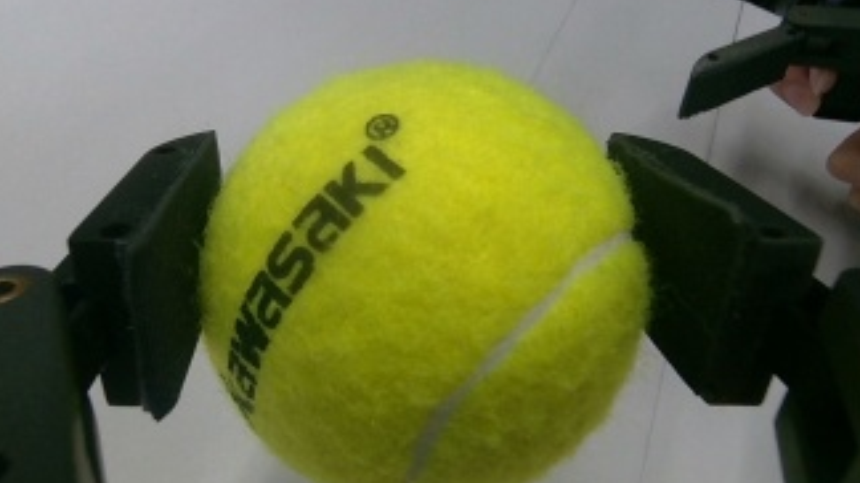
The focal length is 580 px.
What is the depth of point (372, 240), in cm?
7.2
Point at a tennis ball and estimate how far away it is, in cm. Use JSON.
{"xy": [426, 269], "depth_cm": 7.0}
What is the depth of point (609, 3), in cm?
33.8
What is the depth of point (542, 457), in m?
0.08
